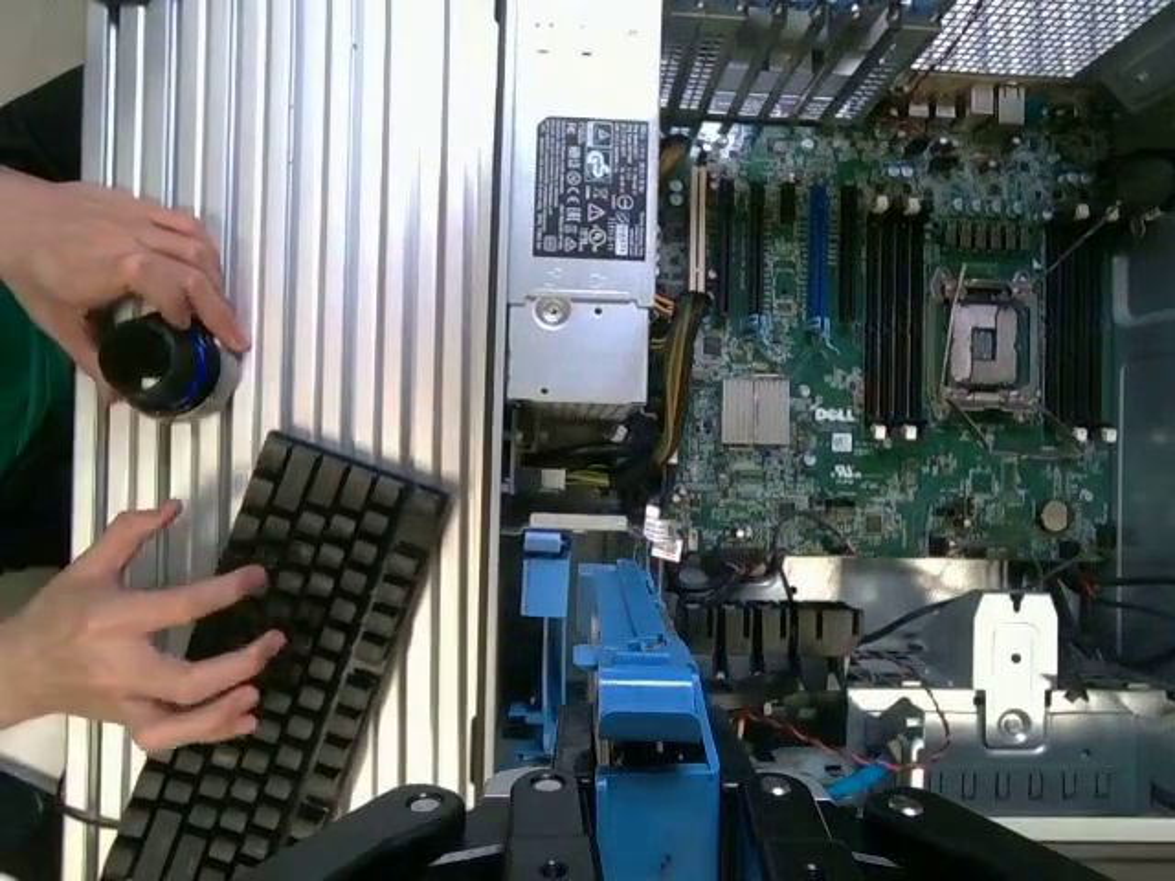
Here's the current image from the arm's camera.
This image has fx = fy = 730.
Q1. How much is the distance from the keyboard seen at (281,665) to the blue carrier seen at (647,725)?
A1. Approx. 39.2 cm.

Q2. Set the gripper width for the knob seen at (156,358): how wide is it?
A2. Approx. 5.5 cm.

Q3. Which object, the blue carrier seen at (647,725) or the knob seen at (156,358), has more distance to the camera?
A3. The knob.

